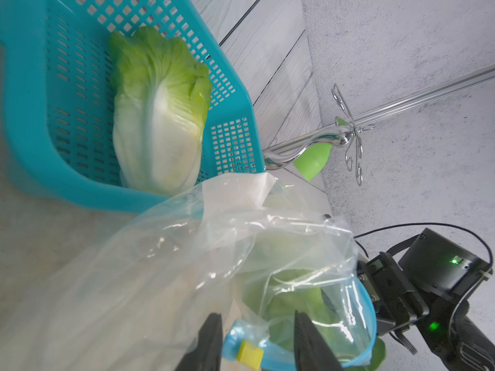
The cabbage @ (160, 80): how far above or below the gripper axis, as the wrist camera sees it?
up 0.091 meters
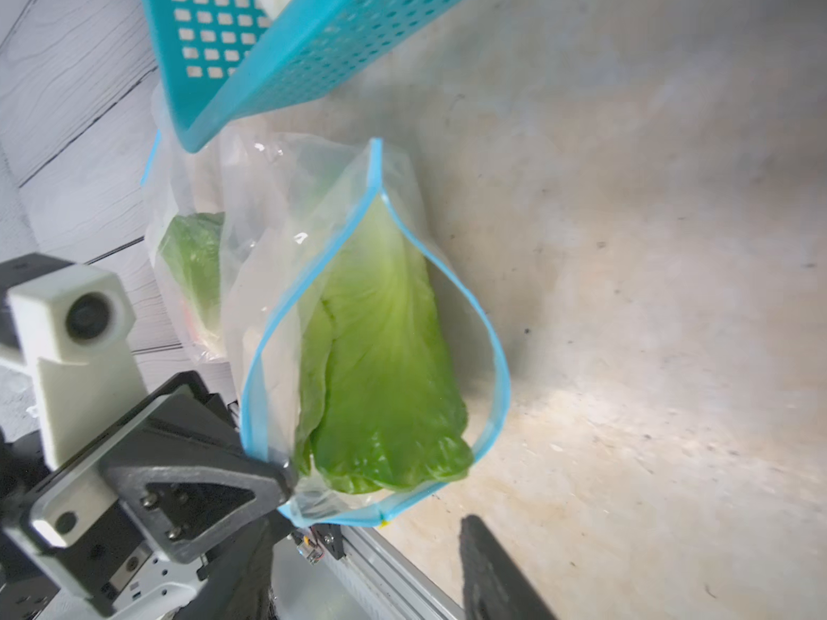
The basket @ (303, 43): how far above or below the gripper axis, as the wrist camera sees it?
up 0.114 meters
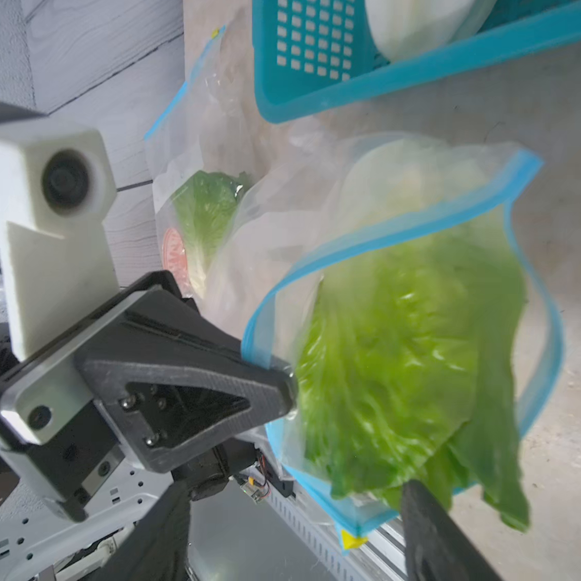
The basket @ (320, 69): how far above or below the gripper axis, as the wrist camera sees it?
up 0.117 meters
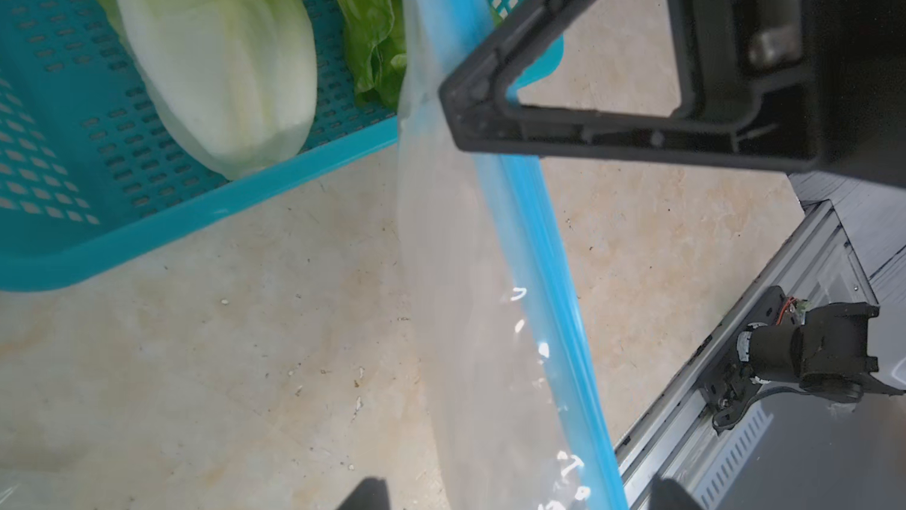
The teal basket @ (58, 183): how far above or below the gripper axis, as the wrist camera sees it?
up 0.024 meters
